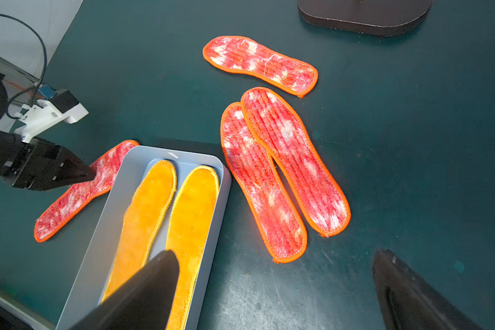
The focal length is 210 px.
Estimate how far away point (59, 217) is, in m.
0.38
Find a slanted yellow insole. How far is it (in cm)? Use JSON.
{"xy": [152, 198], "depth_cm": 33.6}
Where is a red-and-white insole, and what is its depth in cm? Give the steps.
Location: (274, 124)
Endpoints: (252, 88), (342, 230)
Apparent size = √((342 − 252)² + (230 − 88)²) = 168 px
Real size ≈ 24.3 cm
Distance = focal length × real size / apparent size = 210 × 24.3 / 168 = 30.4 cm
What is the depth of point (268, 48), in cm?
39.5
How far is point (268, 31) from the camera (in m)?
0.41
